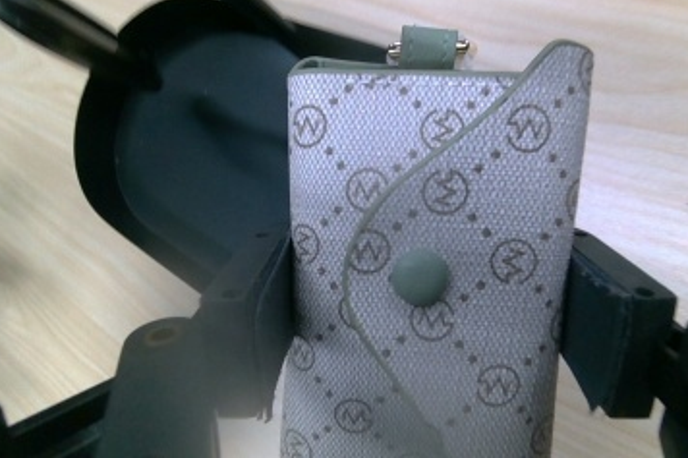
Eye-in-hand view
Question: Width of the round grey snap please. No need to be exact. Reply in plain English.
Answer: I'd put it at 0.01 metres.

